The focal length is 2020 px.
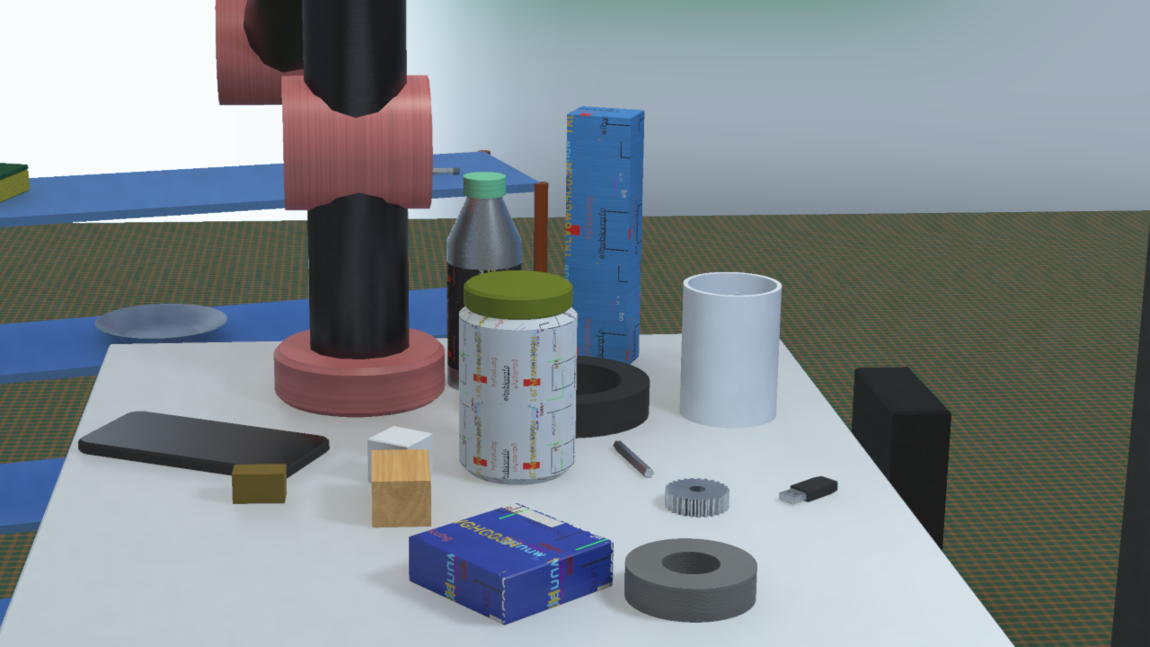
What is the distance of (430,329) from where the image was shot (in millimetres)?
2592

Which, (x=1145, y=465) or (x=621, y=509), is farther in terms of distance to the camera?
(x=1145, y=465)

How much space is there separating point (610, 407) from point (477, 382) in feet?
0.446

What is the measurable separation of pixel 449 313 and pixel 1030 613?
6.474 ft

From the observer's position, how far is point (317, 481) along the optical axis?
125.7 centimetres

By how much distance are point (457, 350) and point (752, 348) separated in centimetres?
21.7

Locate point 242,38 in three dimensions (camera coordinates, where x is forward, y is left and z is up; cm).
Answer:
(155.3, 25.6, 22.0)

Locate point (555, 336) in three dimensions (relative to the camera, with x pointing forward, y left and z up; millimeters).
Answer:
(1232, 12, -8)

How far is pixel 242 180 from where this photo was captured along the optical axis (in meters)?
2.556

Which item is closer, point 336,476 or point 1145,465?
point 336,476

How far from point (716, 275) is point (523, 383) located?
227mm

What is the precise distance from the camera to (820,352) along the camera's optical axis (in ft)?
14.987

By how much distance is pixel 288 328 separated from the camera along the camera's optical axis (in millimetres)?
2587

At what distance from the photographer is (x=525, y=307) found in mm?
1222

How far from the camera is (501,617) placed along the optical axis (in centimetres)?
105.0

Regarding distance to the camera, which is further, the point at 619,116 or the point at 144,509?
the point at 619,116

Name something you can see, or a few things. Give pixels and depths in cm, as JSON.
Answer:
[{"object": "box", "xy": [510, 562], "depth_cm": 106.3}]

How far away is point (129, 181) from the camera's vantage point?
2542 millimetres
